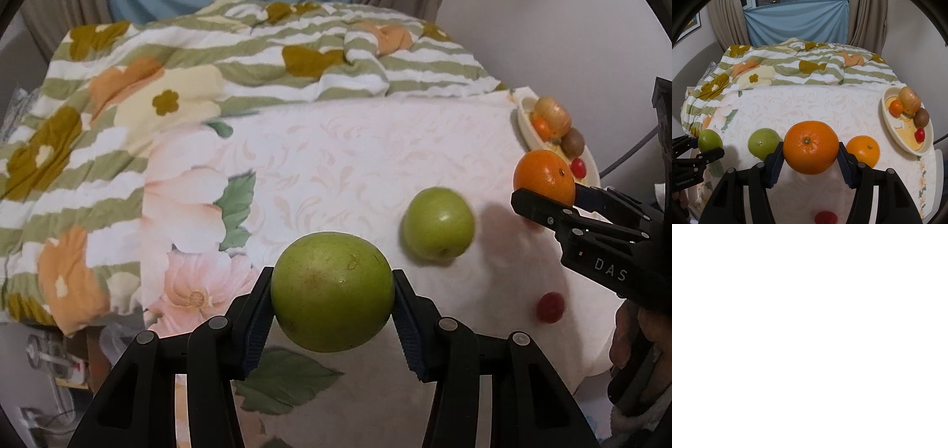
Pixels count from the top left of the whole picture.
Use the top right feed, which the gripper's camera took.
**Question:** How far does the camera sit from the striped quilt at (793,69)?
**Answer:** 590 mm.

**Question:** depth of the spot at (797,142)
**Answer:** 90 mm.

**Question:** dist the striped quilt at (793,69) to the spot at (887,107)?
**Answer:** 552 mm.

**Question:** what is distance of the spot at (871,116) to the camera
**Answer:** 205 mm.

